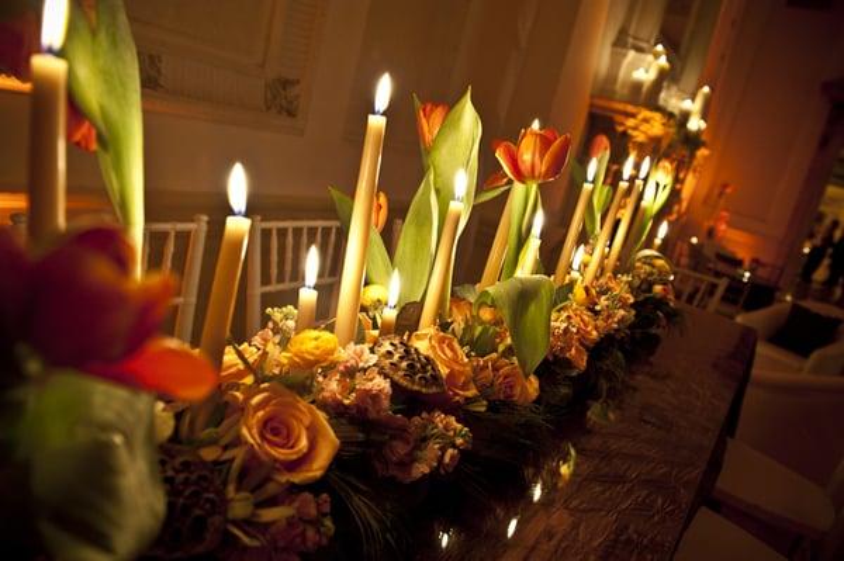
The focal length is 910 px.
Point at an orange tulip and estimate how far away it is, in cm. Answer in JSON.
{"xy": [532, 158], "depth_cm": 91.7}
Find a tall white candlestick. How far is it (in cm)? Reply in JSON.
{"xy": [360, 218], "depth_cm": 78.3}
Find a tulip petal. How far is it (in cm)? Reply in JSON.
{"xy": [162, 370], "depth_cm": 48.0}
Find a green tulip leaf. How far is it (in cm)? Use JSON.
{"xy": [456, 158], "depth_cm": 90.3}
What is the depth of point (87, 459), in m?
0.47
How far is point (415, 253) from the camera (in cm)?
93.1
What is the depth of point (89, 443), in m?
0.48
